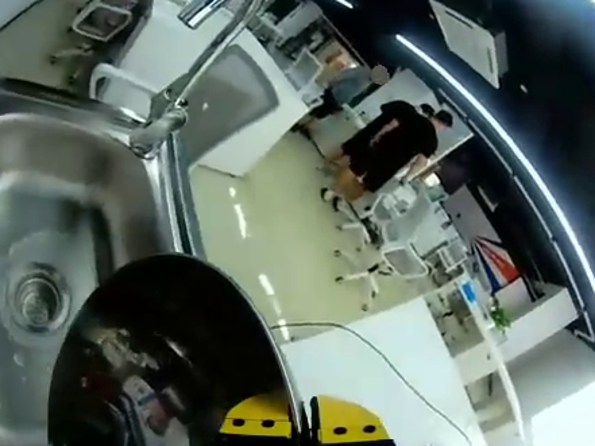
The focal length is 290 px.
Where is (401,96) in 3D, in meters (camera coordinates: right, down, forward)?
(1.679, -2.151, 4.197)

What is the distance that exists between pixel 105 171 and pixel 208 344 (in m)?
0.38

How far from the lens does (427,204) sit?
6.817 ft

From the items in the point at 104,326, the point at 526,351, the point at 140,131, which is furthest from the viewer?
the point at 526,351

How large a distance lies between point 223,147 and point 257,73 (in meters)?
1.08

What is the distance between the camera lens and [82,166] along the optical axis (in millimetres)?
365

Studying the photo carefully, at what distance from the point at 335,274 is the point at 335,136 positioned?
86.82 inches

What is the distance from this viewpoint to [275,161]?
2857mm

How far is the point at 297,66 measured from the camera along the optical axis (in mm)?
2953

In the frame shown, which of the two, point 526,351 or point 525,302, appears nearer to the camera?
point 526,351

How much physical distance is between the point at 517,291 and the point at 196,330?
17.854ft

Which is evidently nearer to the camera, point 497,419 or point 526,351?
point 497,419

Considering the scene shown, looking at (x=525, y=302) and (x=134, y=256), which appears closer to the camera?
(x=134, y=256)

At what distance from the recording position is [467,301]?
8.984ft

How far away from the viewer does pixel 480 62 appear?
2.26 metres

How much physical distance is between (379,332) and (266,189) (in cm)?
184.4

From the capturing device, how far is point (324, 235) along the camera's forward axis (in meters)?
2.65

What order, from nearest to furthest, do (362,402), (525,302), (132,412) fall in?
(132,412) → (362,402) → (525,302)

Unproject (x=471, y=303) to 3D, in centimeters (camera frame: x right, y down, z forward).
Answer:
(197.3, 87.5, 270.6)

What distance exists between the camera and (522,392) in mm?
2485

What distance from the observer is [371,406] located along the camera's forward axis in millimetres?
480

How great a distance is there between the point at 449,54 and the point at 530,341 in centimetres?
450.6

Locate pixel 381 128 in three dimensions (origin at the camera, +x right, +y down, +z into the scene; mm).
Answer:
(887, -1039, 2885)
